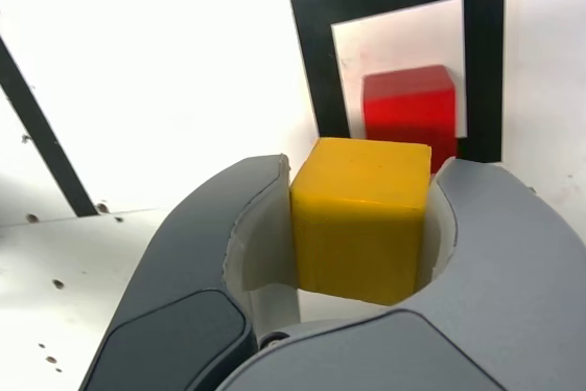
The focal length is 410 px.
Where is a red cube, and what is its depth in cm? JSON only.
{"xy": [409, 110], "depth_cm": 17.8}
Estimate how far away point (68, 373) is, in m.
0.42
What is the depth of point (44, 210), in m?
0.30
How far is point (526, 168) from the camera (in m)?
0.22
